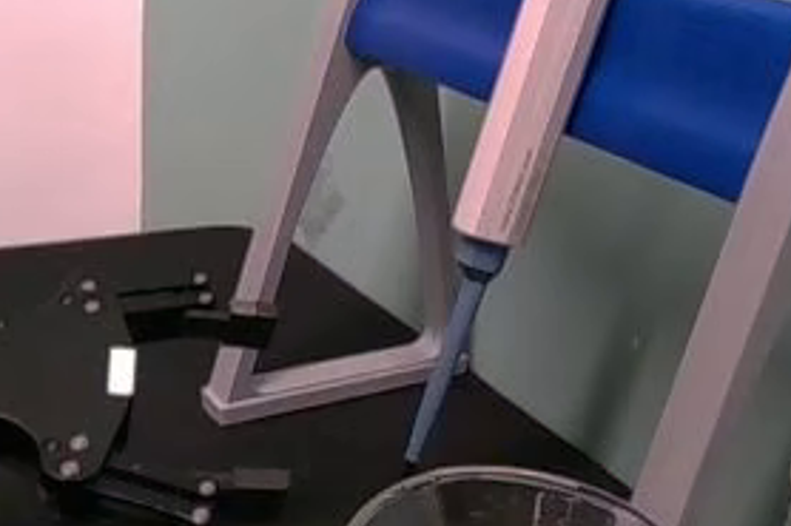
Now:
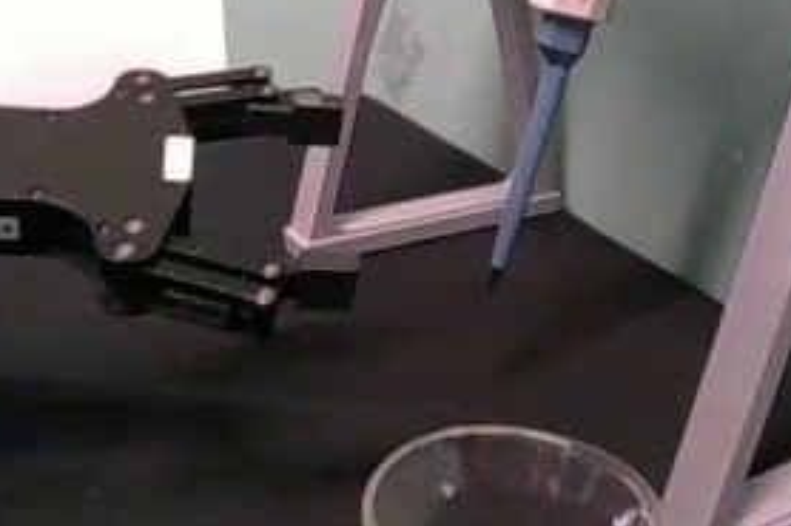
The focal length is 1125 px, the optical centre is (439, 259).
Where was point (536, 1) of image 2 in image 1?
[459, 224]
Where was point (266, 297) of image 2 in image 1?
[200, 515]
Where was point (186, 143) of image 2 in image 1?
[129, 355]
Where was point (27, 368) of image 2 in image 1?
out of view
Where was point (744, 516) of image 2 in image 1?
out of view
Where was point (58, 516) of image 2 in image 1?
out of view
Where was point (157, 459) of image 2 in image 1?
out of view
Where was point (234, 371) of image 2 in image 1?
out of view
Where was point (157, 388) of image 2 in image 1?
out of view
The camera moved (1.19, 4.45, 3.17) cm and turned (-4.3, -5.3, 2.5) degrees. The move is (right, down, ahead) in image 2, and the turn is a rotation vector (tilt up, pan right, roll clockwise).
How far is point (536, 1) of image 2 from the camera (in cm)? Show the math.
Same point in image 1: (459, 224)
Lens distortion: small
Without the rotation = (459, 224) rotated by (4.3, 5.3, -2.5) degrees = (561, 135)
Disparity in y = 135 - 1 = 134 px
Pixels from centre = 135 - 259 = -124 px
Depth = (focal length * move down - pixels from centre * move ahead) / disparity = (1125 * 4.45 - (-124) * 3.17) / 134 = (5006.25 - (-393.08)) / 134 = 5399.33 / 134 = 40.3 cm
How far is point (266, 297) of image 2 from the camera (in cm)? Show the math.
Same point in image 1: (200, 515)
Lens distortion: small
Without the rotation = (200, 515) rotated by (4.3, 5.3, -2.5) degrees = (319, 432)
Disparity in y = 432 - 297 = 135 px
Pixels from centre = 432 - 259 = 173 px
Depth = (focal length * move down - pixels from centre * move ahead) / disparity = (1125 * 4.45 - 173 * 3.17) / 135 = (5006.25 - 548.41) / 135 = 4457.84 / 135 = 33.0 cm
